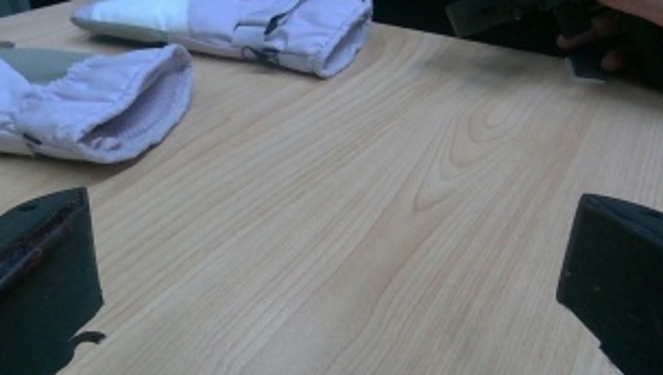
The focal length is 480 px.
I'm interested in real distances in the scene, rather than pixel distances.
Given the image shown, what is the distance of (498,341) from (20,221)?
0.14 meters

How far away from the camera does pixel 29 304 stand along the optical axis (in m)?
0.06

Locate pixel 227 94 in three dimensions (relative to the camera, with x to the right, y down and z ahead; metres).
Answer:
(-0.069, -0.062, 0.310)

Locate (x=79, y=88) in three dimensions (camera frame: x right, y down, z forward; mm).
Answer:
(-133, -52, 237)

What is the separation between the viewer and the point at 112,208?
0.676ft

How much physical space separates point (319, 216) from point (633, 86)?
0.26m

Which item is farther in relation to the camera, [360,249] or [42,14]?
[42,14]

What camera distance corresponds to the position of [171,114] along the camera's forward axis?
26.8 cm

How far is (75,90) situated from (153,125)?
0.04m

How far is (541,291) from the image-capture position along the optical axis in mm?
182

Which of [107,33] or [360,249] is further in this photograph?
[107,33]

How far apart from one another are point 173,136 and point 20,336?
8.33 inches

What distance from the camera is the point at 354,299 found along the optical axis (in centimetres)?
17.2

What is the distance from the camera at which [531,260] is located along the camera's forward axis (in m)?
0.20

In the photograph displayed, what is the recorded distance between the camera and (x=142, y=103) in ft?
0.82

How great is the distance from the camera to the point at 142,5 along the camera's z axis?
368mm

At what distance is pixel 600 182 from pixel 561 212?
3.9 centimetres

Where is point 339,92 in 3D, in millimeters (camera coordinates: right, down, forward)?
(4, -64, 321)

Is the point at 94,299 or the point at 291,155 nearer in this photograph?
the point at 94,299

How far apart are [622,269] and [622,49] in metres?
0.33

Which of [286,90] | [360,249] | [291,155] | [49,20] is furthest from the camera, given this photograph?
[49,20]

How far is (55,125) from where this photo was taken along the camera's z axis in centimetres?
20.8

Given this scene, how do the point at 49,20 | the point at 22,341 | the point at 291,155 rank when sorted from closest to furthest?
1. the point at 22,341
2. the point at 291,155
3. the point at 49,20
